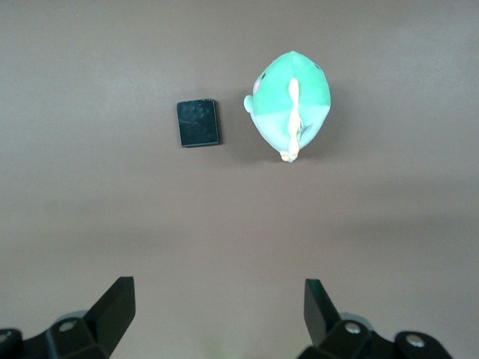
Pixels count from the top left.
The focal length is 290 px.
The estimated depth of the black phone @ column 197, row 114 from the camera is 53 centimeters.
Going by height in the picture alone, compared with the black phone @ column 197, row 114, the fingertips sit lower.
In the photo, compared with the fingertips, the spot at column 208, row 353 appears lower.
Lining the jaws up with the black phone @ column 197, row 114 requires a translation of 7 centimeters to the left and 14 centimeters up.
